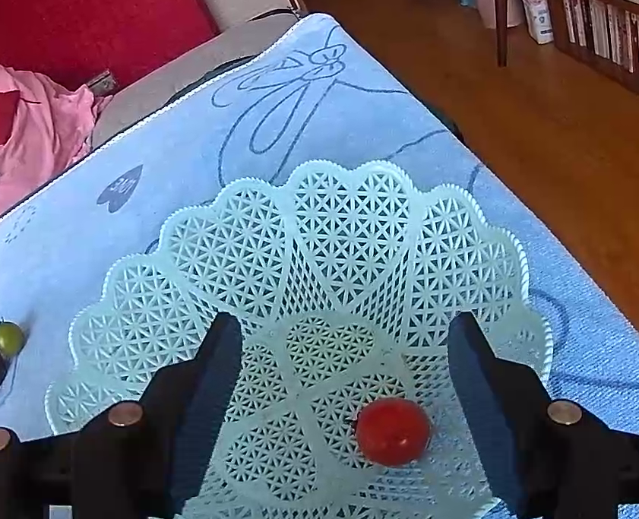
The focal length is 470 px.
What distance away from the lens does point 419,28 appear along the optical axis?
7.364ft

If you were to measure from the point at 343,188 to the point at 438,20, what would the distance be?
241.7 cm

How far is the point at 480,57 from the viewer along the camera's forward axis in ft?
5.888

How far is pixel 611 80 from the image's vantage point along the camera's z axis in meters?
1.355

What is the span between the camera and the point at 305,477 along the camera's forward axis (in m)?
0.189

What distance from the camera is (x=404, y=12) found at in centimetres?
249.4

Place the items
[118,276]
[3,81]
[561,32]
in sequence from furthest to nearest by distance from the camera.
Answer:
[3,81]
[561,32]
[118,276]

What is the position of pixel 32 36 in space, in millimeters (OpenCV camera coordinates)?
(-2062, -1498, 2563)

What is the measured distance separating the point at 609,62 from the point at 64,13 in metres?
3.212

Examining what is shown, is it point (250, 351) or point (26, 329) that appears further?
point (26, 329)

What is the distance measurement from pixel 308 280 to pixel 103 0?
3194mm

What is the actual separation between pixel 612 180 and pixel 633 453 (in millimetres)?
1295

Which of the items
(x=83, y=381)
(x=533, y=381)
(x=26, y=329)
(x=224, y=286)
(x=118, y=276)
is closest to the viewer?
(x=533, y=381)

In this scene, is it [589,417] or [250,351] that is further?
[250,351]

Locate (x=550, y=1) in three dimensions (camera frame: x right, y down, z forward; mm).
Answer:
(923, -1010, 1487)

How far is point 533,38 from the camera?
173.1 centimetres

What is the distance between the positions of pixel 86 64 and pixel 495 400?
342.9 cm

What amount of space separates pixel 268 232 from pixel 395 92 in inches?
7.33

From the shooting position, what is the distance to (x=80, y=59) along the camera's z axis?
2735mm

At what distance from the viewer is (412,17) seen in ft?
7.841

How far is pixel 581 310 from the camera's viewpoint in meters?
0.193

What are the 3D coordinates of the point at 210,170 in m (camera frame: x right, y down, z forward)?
(-0.095, -0.076, 0.393)

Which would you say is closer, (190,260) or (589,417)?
(589,417)
